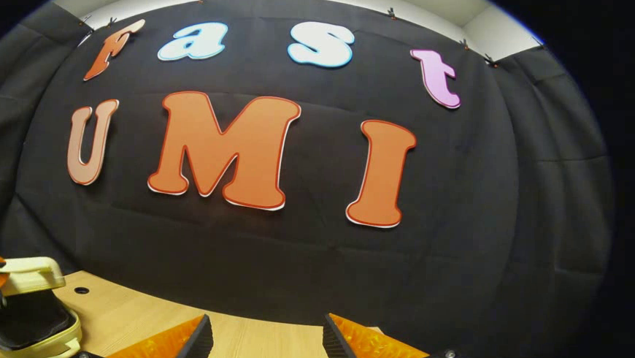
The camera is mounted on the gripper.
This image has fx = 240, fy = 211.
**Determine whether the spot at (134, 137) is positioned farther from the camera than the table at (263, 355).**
yes

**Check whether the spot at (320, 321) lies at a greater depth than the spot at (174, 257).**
yes

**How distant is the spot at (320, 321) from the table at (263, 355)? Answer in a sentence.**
The direct distance between the table at (263, 355) and the spot at (320, 321) works out to 0.244 m.

